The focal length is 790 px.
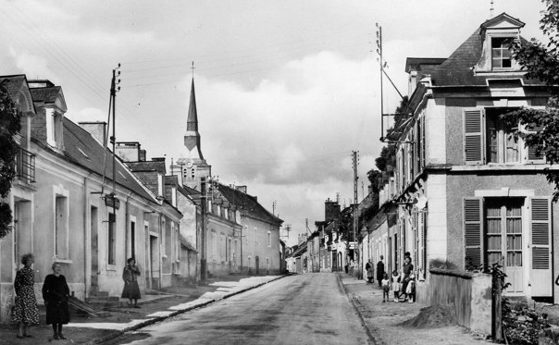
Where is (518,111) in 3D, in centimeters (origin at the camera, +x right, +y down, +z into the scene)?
(382, -98, 1258)

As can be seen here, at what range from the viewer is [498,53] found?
78.5ft

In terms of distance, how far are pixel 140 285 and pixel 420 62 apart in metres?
14.6

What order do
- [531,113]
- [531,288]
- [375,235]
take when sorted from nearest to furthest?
[531,113] → [531,288] → [375,235]

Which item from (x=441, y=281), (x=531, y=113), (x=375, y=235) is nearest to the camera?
(x=531, y=113)

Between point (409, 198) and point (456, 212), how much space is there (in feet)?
16.7

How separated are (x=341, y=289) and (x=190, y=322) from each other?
21.2 metres

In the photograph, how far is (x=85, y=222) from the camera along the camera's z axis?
25.5 m

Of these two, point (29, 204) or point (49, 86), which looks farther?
point (49, 86)

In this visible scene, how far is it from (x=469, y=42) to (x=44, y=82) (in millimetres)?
14064

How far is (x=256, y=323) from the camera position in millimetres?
18775

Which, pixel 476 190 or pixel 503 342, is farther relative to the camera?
pixel 476 190

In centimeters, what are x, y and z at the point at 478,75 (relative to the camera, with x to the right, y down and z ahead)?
(597, -292, 2368)

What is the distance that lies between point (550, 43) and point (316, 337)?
24.2ft

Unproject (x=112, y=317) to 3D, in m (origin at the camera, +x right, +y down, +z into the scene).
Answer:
(-4.45, 3.87, 20.88)

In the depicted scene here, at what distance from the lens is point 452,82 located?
23.5 metres

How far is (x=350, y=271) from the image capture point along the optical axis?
2808 inches

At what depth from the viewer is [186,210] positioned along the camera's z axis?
55.2 meters

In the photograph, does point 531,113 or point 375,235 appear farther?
point 375,235

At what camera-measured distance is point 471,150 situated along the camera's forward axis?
76.1ft

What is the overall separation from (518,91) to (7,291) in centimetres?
1514

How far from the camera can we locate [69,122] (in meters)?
32.4

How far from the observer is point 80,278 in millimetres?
24579
